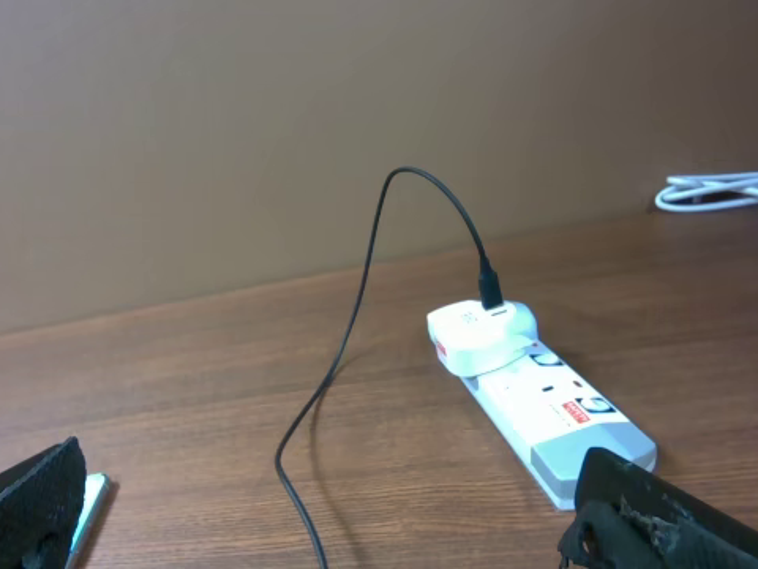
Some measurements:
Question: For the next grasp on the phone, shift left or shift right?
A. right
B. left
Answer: B.

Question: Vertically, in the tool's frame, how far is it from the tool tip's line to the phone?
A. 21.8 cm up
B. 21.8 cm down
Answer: B.

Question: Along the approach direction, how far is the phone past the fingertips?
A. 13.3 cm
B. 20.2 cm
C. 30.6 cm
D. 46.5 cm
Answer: B.

